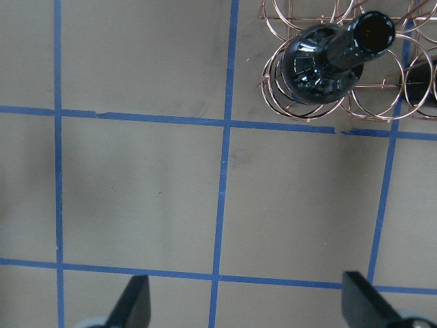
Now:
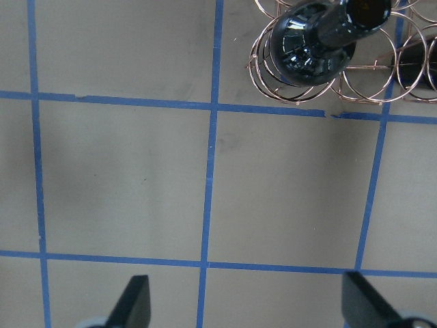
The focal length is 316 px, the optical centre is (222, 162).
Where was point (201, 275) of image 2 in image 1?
[212, 288]
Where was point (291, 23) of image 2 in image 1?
[302, 46]
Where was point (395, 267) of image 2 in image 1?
[407, 284]
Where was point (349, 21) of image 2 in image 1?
[356, 46]
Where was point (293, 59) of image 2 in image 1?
[304, 78]
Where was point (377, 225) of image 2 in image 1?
[388, 241]
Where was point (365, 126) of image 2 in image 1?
[375, 143]
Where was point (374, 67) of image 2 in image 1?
[382, 86]
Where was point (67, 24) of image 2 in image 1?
[91, 46]
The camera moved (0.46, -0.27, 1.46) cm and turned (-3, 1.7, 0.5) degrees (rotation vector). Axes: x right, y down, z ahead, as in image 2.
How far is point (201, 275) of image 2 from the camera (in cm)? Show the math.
In image 1: (212, 288)
Lens distortion: small
Corrected for the turn = (212, 288) rotated by (3, -1.7, -0.5) degrees = (204, 269)
Parallax in y = 269 - 275 = -6 px, too small to triangulate
Depth: about 48.9 cm
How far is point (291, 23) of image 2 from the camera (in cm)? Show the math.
In image 1: (302, 46)
Lens distortion: small
Corrected for the turn = (302, 46) rotated by (3, -1.7, -0.5) degrees = (293, 27)
Parallax in y = 27 - 23 = 4 px, too small to triangulate
Depth: about 25.8 cm
